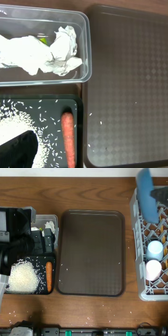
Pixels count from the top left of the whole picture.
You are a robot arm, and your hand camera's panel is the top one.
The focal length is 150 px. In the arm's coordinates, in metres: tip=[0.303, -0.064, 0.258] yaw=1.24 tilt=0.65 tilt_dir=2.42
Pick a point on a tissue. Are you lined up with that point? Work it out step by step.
Tissue: pixel (58, 53)
Spot straight below the gripper: (73, 114)
Offset right in the picture: about -0.035 m
Offset up in the picture: about 0.127 m
Picture right, in the arm's axes = (cos(yaw), sin(yaw)) = (cos(1.24), sin(1.24)) = (0.325, 0.946)
Picture up, in the arm's axes = (-sin(yaw), cos(yaw)) = (-0.946, 0.325)
Move = offset right * picture right + offset up * picture up = -0.035 * (0.325, 0.946) + 0.127 * (-0.946, 0.325) = (-0.132, 0.008) m
Goal = tip + move = (0.303, -0.064) + (-0.132, 0.008) = (0.171, -0.056) m
Distance to move = sqrt((-0.132)^2 + 0.008^2) = 0.132 m
Lined up (within 0.02 m)? 0.132 >= 0.02, so no
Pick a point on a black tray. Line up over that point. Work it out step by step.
Black tray: pixel (49, 99)
Spot straight below the gripper: (73, 114)
Offset right in the picture: about -0.052 m
Offset up in the picture: about 0.033 m
Picture right, in the arm's axes = (cos(yaw), sin(yaw)) = (cos(1.24), sin(1.24)) = (0.325, 0.946)
Picture up, in the arm's axes = (-sin(yaw), cos(yaw)) = (-0.946, 0.325)
Move = offset right * picture right + offset up * picture up = -0.052 * (0.325, 0.946) + 0.033 * (-0.946, 0.325) = (-0.048, -0.038) m
Goal = tip + move = (0.303, -0.064) + (-0.048, -0.038) = (0.255, -0.102) m
Distance to move = sqrt((-0.048)^2 + (-0.038)^2) = 0.061 m
Lined up before moving (within 0.02 m)? 0.061 >= 0.02, so no
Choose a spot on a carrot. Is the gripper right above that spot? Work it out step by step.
Carrot: pixel (67, 137)
Spot straight below the gripper: (73, 114)
Offset right in the picture: about -0.009 m
Offset up in the picture: about -0.048 m
Picture right, in the arm's axes = (cos(yaw), sin(yaw)) = (cos(1.24), sin(1.24)) = (0.325, 0.946)
Picture up, in the arm's axes = (-sin(yaw), cos(yaw)) = (-0.946, 0.325)
Move = offset right * picture right + offset up * picture up = -0.009 * (0.325, 0.946) + (-0.048) * (-0.946, 0.325) = (0.042, -0.024) m
Goal = tip + move = (0.303, -0.064) + (0.042, -0.024) = (0.345, -0.088) m
Distance to move = sqrt(0.042^2 + (-0.024)^2) = 0.048 m
Lined up (within 0.02 m)? 0.048 >= 0.02, so no
